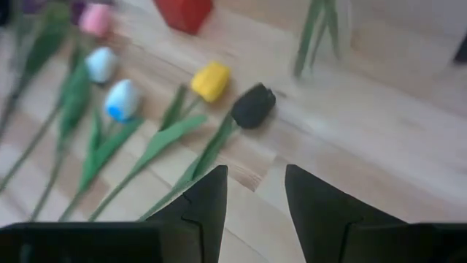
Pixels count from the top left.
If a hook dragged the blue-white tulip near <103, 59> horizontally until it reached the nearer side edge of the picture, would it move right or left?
Left.

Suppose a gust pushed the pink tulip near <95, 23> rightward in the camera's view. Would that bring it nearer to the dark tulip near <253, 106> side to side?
Yes.

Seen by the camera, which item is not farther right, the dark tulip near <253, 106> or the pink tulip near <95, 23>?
The pink tulip.

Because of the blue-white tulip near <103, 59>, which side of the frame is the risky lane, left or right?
Left.

